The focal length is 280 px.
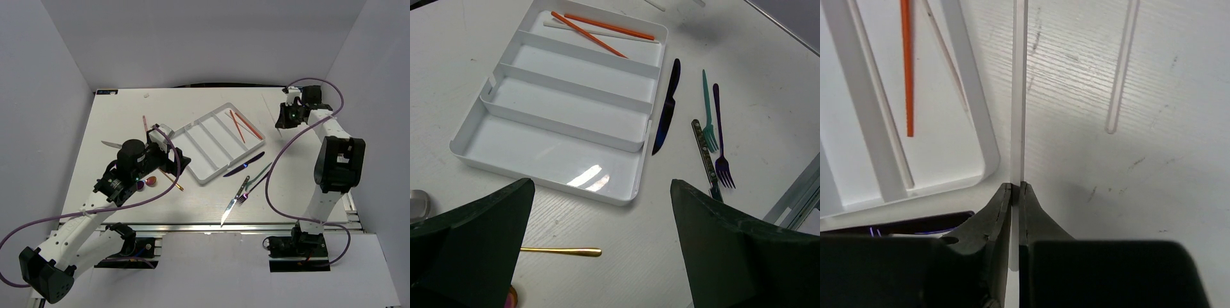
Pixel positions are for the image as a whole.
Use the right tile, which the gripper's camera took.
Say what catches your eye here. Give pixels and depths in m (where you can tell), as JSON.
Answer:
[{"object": "thin white chopstick", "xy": [1020, 71]}, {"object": "white tray", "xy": [976, 99], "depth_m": 0.235}]

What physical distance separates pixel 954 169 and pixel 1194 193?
20.2 cm

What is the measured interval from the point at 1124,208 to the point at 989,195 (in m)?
0.12

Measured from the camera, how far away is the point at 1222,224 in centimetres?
20.9

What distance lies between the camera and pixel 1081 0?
0.688 ft

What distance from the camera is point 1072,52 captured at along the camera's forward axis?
0.22 m

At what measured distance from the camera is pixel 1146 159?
0.706ft

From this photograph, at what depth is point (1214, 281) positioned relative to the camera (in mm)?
216

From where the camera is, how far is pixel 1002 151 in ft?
0.79

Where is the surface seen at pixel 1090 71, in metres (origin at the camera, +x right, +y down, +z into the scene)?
(0.051, -0.064, 0.215)

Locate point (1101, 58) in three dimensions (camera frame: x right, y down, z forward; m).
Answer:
(0.059, -0.073, 0.212)

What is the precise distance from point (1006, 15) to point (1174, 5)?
126mm

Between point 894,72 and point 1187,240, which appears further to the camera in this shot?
point 894,72

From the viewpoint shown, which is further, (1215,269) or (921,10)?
(921,10)

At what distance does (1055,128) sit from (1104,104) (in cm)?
4.4

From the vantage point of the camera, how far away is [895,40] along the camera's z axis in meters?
0.25

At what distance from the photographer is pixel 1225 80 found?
19.6 cm
